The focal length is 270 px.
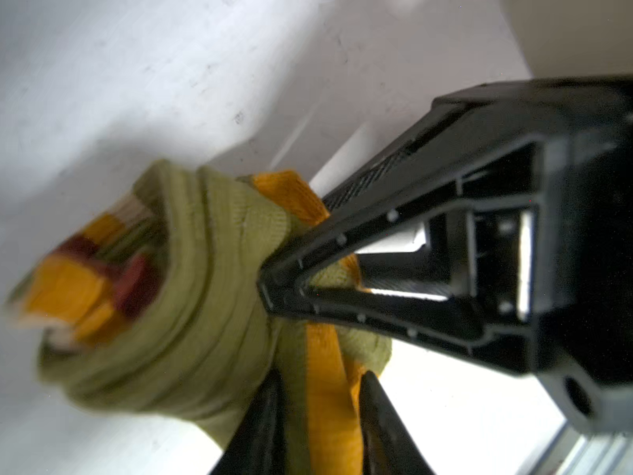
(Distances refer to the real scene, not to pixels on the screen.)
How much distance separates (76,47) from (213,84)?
3.8cm

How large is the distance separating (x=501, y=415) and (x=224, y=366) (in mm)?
192

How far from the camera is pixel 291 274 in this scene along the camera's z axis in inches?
3.31

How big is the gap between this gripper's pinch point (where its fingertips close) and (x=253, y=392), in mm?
24

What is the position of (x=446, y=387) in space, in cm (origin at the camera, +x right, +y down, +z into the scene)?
(7.6, 8.1, 15.5)

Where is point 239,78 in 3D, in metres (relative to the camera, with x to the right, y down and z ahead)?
(-0.027, -0.053, 0.094)

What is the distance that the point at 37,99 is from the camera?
0.079m

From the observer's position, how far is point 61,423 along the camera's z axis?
97mm

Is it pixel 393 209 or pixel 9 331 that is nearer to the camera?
pixel 393 209

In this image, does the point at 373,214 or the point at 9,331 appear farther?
the point at 9,331

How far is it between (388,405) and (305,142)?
0.089m

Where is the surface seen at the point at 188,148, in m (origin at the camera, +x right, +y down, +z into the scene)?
(-0.044, -0.029, 0.093)

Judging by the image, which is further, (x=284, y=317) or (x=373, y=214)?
(x=284, y=317)

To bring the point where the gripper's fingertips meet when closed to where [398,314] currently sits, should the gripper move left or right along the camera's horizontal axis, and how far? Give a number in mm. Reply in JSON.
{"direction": "right", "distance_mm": 24}

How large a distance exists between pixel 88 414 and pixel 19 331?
0.117ft

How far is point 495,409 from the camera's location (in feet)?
0.566

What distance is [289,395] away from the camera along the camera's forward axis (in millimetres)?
81

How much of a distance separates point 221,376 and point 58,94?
92 millimetres

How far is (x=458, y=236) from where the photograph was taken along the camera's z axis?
0.227ft

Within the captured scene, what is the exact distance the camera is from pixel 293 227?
8.6 centimetres

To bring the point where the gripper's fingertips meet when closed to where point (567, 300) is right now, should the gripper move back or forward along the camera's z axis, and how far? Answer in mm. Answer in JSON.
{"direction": "back", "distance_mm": 34}

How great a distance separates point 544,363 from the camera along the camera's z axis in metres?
0.067

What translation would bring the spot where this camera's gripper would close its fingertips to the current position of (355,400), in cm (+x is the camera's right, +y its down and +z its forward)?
(1.2, 0.1, -0.7)

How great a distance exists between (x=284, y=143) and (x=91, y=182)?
0.064m

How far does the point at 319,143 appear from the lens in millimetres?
108
